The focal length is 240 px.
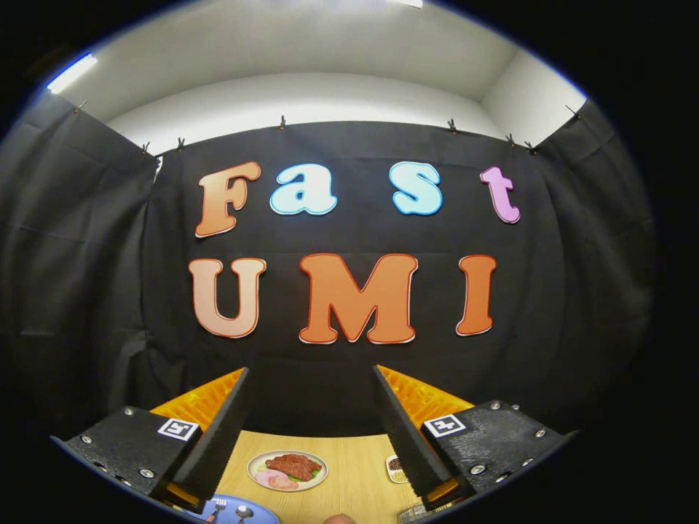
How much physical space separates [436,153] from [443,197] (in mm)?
230

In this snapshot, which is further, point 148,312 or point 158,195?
point 158,195

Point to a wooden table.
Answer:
(357, 473)

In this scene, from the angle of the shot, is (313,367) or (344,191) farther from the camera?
(344,191)

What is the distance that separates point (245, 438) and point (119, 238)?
98.6 cm

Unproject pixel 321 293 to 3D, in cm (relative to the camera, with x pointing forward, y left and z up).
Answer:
(71.7, 8.4, -11.0)

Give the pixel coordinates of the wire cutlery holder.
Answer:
[413,515]

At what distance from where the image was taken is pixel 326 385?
67.7 cm

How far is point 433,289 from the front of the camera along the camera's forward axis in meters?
0.71

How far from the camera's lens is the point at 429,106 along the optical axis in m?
1.21

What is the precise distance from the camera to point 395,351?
0.69 metres

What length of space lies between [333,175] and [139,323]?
1.02 m

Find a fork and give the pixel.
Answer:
(219, 507)

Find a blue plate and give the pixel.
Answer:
[261, 511]

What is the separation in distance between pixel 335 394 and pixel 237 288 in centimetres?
52.8

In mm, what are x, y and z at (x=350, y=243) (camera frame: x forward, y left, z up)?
(740, -4, 66)

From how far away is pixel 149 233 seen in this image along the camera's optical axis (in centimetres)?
73.3

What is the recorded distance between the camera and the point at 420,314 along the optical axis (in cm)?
70.6

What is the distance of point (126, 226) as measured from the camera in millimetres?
650

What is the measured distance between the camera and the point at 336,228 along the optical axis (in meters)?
0.75
